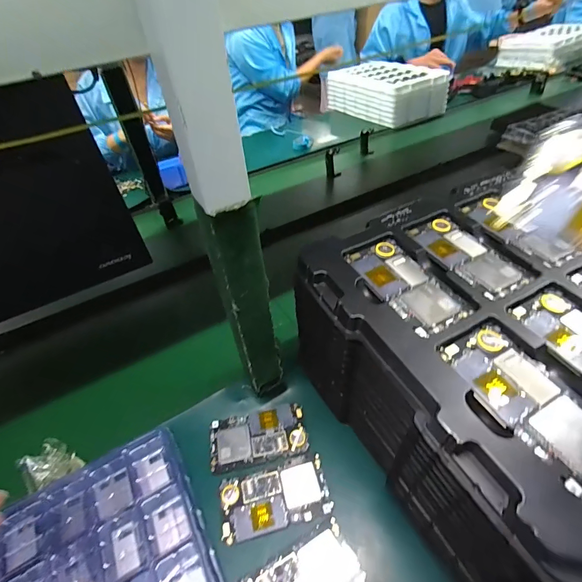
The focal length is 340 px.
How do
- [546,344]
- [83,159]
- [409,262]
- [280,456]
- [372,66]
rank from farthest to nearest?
[372,66]
[83,159]
[280,456]
[409,262]
[546,344]

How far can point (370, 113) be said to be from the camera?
127.2 cm

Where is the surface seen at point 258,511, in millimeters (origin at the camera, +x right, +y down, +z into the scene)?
(-37, 250, 390)

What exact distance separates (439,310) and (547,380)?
0.316ft

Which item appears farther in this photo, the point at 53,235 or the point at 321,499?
the point at 53,235

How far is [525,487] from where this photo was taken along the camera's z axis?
0.218 metres

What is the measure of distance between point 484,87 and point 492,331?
148.3 centimetres

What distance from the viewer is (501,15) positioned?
1.617 meters

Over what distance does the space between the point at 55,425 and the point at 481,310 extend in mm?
662

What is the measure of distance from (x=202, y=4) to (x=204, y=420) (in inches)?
17.20

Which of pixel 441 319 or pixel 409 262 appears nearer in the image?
pixel 441 319

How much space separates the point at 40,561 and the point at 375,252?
482 millimetres

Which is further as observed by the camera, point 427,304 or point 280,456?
point 280,456

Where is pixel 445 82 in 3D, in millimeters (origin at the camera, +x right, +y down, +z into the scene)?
(527, -712, 1174)

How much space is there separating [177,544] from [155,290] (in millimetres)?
482

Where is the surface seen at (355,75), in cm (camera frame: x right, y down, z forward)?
(24.4, -82.2, 130.9)

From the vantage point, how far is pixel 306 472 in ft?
1.354

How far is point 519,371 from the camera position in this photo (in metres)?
0.275

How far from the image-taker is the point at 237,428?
1.499ft

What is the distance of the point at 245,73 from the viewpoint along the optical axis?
1463 mm

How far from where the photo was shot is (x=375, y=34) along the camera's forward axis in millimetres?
1534

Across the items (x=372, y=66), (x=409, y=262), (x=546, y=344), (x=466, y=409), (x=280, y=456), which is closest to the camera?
(x=466, y=409)

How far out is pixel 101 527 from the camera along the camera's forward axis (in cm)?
37.8
